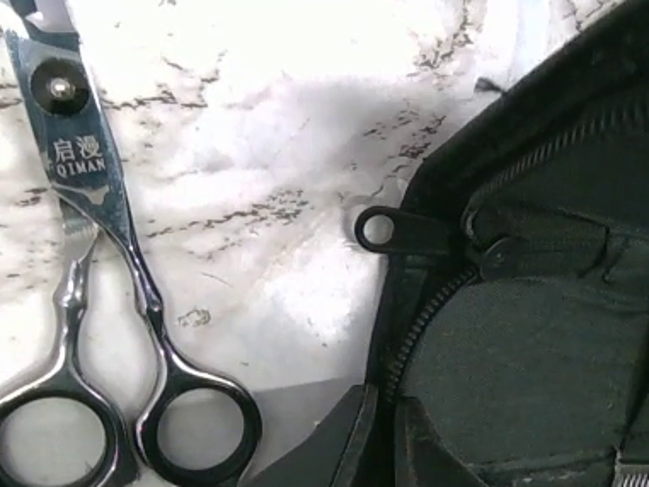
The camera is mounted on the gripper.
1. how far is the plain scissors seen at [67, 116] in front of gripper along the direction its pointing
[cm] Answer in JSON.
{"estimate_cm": 1.3}
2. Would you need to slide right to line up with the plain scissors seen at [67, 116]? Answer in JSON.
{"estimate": false}
